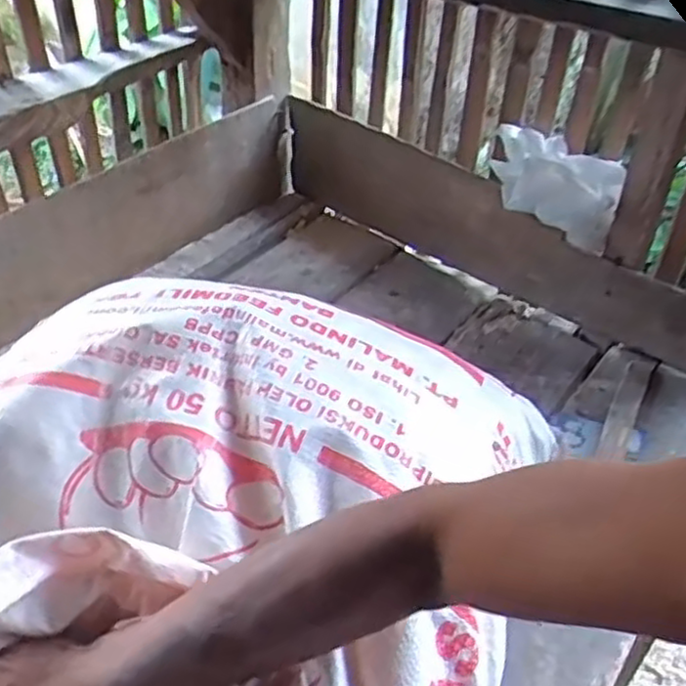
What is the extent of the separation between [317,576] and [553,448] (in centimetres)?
37.4

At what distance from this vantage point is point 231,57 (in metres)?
1.06

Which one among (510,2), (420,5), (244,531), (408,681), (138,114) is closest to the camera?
(408,681)

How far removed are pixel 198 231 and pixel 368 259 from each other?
26.7 centimetres

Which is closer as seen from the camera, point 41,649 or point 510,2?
point 41,649

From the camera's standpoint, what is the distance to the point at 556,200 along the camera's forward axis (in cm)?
83.7

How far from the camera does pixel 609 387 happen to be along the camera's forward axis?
85.2 centimetres

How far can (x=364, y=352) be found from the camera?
2.001 ft

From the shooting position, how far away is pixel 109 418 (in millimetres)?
583

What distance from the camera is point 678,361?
2.814 feet

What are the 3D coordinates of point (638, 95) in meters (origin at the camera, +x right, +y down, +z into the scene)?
(0.344, -0.288, 0.848)

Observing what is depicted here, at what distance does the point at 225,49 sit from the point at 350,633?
2.846 ft

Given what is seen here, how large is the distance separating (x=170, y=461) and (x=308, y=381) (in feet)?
0.40

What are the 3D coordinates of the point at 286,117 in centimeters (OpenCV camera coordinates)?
(-8.8, -35.2, 113.9)

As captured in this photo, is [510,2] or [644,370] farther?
[644,370]

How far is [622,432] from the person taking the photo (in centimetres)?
78.8

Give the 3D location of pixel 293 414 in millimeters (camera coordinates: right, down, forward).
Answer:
(-37, 54, 550)

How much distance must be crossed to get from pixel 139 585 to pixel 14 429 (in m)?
0.17

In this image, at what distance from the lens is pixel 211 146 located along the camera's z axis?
106.2 centimetres

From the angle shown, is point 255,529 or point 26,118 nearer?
point 255,529

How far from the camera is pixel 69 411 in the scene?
57.7 centimetres

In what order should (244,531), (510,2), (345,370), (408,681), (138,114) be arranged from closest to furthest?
(408,681) < (244,531) < (345,370) < (510,2) < (138,114)

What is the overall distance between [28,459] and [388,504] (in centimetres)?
30.2
